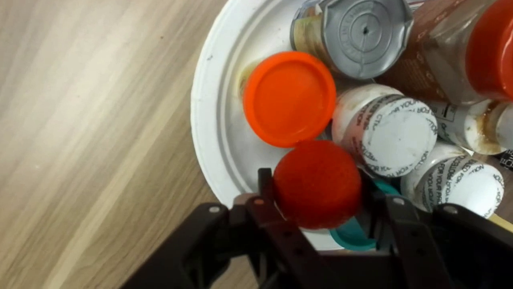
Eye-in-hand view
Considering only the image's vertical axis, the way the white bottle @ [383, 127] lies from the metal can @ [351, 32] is down.
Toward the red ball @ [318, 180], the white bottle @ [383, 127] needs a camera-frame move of 3.1 cm to the left, 2.5 cm down and 0.1 cm back.
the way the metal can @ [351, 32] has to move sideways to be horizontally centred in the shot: left.
